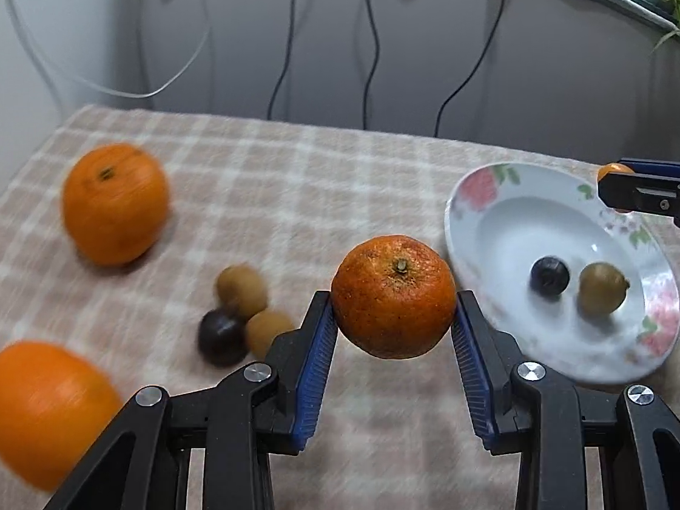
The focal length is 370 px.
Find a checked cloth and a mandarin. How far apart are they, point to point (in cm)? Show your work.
Checked cloth: pixel (341, 178), depth: about 27.0 cm
Mandarin: pixel (394, 295), depth: about 9.8 cm
Offset across the image: about 5.8 cm
Depth offset = 27.0 - 9.8 = 17.2 cm
Straight-line distance = sqrt(offset across the image^2 + depth offset^2) = sqrt(5.8^2 + 17.2^2) = 18.2 cm
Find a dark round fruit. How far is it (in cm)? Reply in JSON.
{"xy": [549, 277], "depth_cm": 20.7}
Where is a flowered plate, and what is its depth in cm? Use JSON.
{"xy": [475, 221], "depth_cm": 22.9}
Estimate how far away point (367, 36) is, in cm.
43.7
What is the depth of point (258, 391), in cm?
6.9
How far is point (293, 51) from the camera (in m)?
0.440
